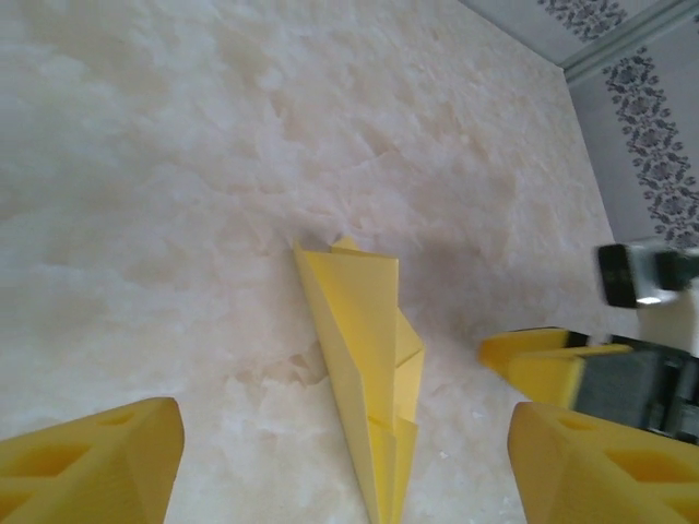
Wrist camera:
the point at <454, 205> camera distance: 418 mm
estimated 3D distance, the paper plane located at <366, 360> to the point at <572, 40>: 760 mm
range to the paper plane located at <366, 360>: 242 mm
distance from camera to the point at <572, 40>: 730 mm
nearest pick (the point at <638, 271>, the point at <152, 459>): The point at <152, 459>
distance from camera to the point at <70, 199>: 211 mm
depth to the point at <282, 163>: 300 mm
